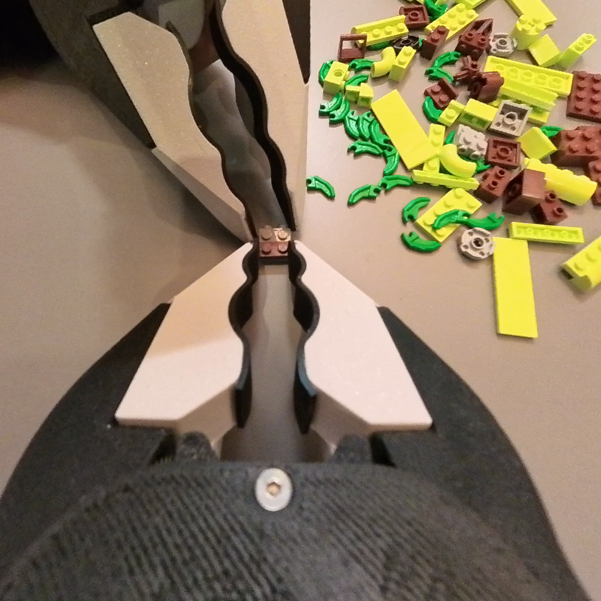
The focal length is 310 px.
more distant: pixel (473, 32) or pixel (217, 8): Pixel (473, 32)
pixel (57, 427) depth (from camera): 2.4 in
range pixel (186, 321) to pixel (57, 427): 1.4 in
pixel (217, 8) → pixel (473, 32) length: 6.8 in
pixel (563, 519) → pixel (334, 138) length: 7.9 in
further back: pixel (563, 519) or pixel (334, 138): Pixel (334, 138)
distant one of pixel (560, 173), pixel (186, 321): Pixel (560, 173)
